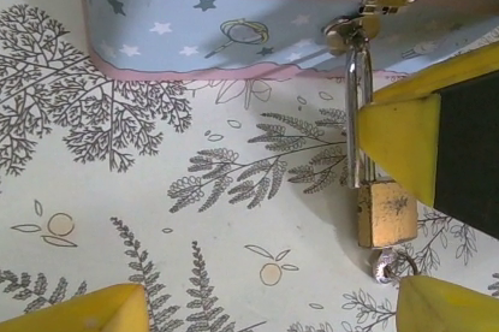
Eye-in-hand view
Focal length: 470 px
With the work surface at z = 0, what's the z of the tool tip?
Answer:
69 mm
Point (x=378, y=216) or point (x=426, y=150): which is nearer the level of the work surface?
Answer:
Point (x=378, y=216)
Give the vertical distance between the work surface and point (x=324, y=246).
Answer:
0 mm
